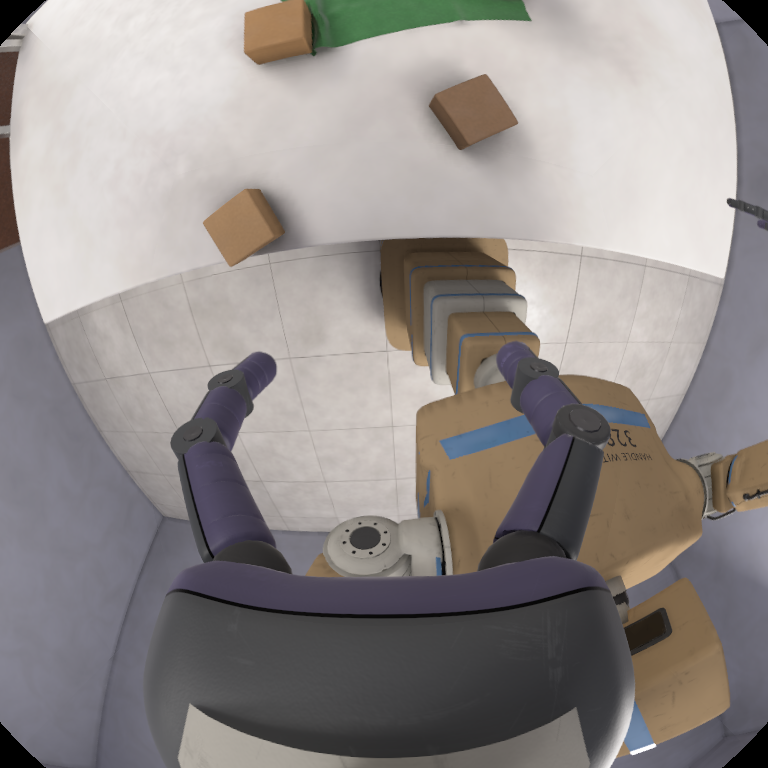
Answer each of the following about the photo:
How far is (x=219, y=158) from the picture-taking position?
0.35m

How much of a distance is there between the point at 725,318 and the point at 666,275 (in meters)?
0.85

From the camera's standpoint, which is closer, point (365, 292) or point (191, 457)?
point (191, 457)

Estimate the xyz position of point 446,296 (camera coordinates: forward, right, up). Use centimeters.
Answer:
(72.9, 15.4, 21.6)

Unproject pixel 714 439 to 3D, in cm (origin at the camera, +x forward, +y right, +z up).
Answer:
(139.2, 260.8, -43.8)

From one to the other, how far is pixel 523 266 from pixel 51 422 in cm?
328.0

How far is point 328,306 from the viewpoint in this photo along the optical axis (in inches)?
54.54

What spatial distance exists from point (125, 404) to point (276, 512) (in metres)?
1.50

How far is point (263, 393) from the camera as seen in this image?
165.5 cm

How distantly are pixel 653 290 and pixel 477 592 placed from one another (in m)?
2.12

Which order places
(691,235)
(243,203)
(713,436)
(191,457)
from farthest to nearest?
1. (713,436)
2. (691,235)
3. (243,203)
4. (191,457)

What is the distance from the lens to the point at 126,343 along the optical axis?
56.30 inches

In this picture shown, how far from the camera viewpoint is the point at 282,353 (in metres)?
1.52

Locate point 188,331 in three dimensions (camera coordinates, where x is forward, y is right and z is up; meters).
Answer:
(1.419, -1.055, 0.283)

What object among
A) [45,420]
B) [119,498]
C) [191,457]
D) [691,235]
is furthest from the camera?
[119,498]

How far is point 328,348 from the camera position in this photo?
150.9cm

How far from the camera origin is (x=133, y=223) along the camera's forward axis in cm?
39.1

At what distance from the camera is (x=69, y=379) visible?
1554 millimetres

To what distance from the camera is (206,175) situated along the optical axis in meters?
0.37

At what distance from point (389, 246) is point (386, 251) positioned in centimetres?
2.2

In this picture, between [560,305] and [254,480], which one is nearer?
[560,305]

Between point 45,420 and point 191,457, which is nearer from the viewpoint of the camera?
point 191,457

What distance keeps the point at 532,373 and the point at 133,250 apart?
67.9 centimetres
